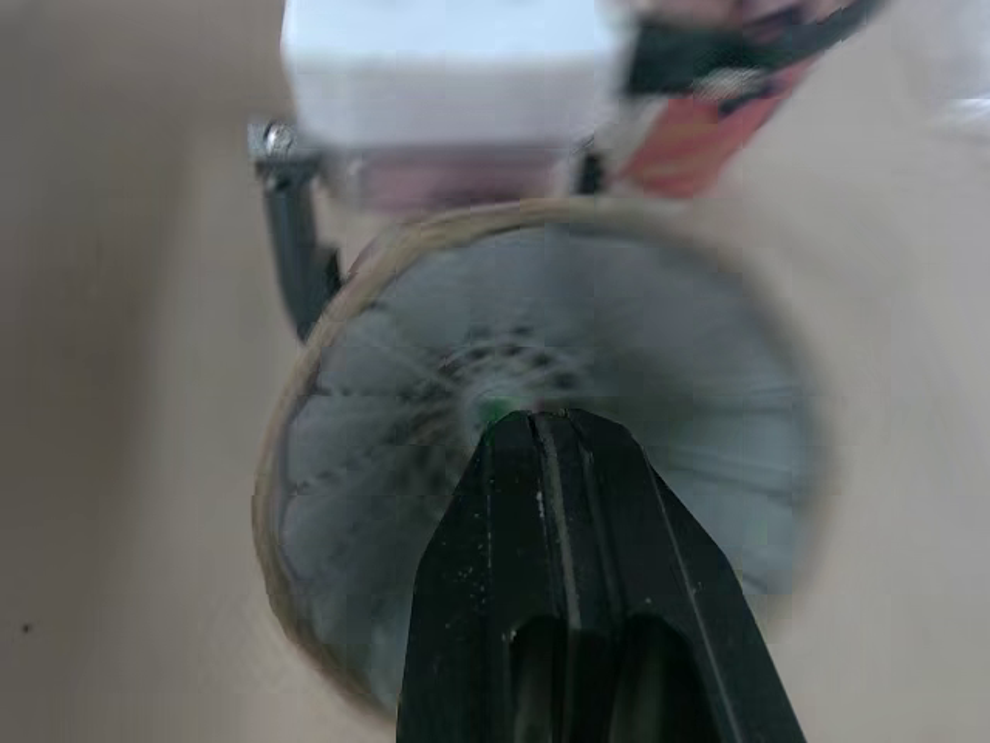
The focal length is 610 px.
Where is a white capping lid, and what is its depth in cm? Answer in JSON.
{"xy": [387, 73], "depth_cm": 8.0}
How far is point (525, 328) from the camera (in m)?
0.107
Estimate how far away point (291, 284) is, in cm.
14.9
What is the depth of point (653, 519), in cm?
6.6
